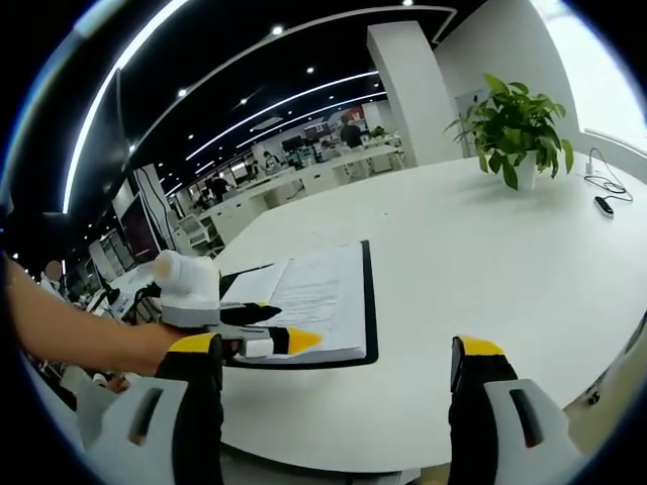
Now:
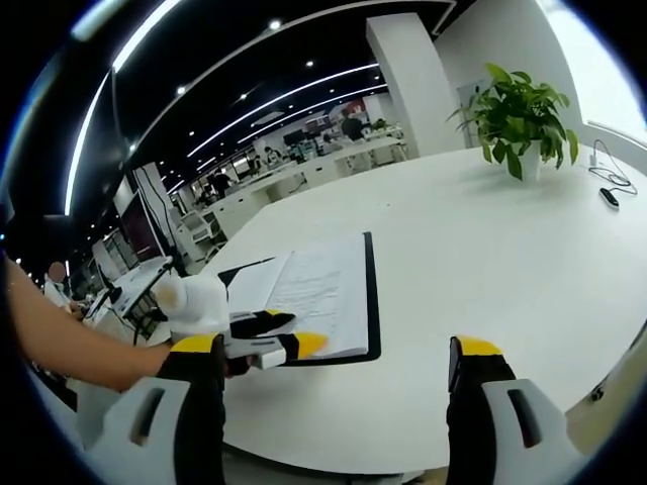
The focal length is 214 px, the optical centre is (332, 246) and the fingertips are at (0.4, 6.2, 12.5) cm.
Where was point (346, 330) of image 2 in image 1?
[344, 335]
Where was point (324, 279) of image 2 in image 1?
[322, 285]
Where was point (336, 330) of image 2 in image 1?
[334, 335]
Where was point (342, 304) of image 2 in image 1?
[340, 310]
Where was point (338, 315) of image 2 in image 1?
[336, 320]
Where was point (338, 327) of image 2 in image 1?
[336, 331]
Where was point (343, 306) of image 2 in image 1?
[341, 312]
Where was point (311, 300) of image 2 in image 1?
[311, 305]
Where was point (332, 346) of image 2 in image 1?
[331, 350]
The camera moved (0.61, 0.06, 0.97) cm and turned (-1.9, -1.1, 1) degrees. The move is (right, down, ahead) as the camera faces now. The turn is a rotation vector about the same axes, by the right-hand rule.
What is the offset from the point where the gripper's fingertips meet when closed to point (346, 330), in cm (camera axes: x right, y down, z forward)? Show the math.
Same point in image 1: (344, 335)
Lens distortion: small
Without the rotation = (344, 335) rotated by (1.9, 1.1, -1) degrees = (349, 327)
Parallax in x = 349 - 346 = 3 px, too small to triangulate
Estimated depth: about 26.2 cm
Right of the camera: about 1.8 cm
Down from the camera: about 10.9 cm
Offset = (right, down, depth) - fingertips = (1.8, 10.9, 26.2) - (0.4, 6.2, 12.5) = (1.4, 4.7, 13.7) cm
Between the fingers? no
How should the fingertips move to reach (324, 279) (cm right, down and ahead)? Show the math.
Same point in image 1: (322, 285)
Lens distortion: small
Without the rotation = (322, 285) rotated by (1.9, 1.1, -1) degrees = (327, 278)
Parallax in x = 327 - 324 = 3 px, too small to triangulate
Estimated depth: about 38.2 cm
Right of the camera = (x - centre x) * depth / focal length = (324 - 332) * 38.2 / 214 = -1.4 cm
Down from the camera = (y - centre y) * depth / focal length = (279 - 246) * 38.2 / 214 = 5.9 cm
Offset = (right, down, depth) - fingertips = (-1.4, 5.9, 38.2) - (0.4, 6.2, 12.5) = (-1.8, -0.3, 25.7) cm
Between the fingers? no
